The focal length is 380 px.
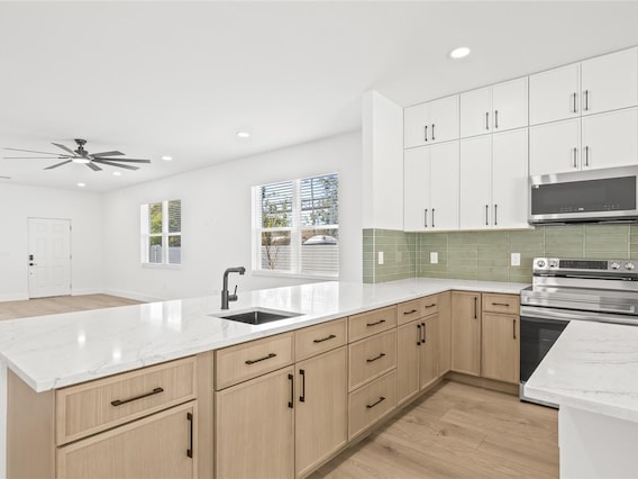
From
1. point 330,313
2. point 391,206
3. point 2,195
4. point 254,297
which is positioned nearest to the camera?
point 330,313

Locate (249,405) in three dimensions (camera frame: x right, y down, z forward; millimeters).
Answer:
(-295, 707, 1602)

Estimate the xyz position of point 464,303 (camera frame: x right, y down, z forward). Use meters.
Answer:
(1.26, 0.55, 3.28)

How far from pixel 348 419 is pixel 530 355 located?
1649 mm

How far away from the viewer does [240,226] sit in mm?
6157

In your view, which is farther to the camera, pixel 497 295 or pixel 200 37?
pixel 497 295

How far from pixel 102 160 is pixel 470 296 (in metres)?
4.94

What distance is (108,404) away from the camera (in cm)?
117

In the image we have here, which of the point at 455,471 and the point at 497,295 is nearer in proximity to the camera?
the point at 455,471

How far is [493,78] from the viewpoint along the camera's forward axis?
129 inches

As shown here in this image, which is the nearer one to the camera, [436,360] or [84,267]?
[436,360]

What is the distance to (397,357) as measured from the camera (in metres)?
2.65

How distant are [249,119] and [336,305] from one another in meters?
2.80

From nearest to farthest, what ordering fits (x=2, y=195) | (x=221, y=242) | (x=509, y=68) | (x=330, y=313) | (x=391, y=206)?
(x=330, y=313), (x=509, y=68), (x=391, y=206), (x=221, y=242), (x=2, y=195)

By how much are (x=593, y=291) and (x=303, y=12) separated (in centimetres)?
286

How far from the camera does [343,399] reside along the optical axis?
83.9 inches

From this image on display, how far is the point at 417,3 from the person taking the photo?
227cm

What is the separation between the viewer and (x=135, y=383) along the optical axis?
4.03 ft

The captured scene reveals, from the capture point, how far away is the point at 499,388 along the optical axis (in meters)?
3.19

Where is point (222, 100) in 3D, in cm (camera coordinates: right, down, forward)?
(-96, -138, 374)

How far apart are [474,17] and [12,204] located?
32.5ft

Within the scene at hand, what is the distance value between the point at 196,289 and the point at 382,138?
15.8 feet

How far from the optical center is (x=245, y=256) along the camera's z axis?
6056 mm
